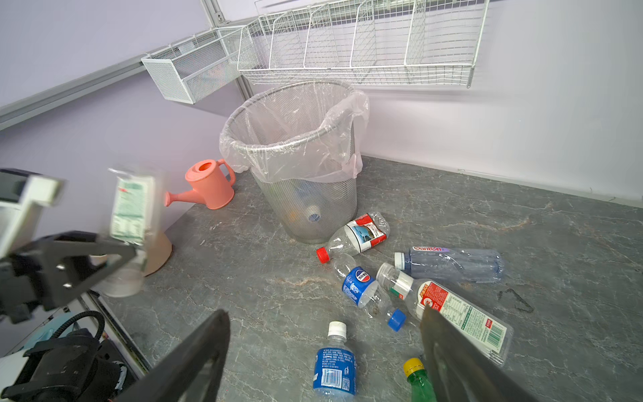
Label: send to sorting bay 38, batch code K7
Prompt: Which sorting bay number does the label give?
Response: The label gives sorting bay 38.

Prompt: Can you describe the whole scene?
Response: Several plastic bottles lie or stand on a dark grey marbled floor near a mesh waste bin with a clear liner. An orange watering can sits beside the bin, and white wire baskets hang on the pale wall above. Dark blurry gripper fingers show at the bottom, and another gripper is at the left edge.

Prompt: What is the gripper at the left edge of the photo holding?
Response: A clear container with a white and green label

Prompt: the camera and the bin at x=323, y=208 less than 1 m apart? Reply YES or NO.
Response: YES

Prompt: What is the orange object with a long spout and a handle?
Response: A watering can

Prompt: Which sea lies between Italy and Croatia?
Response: The Adriatic Sea

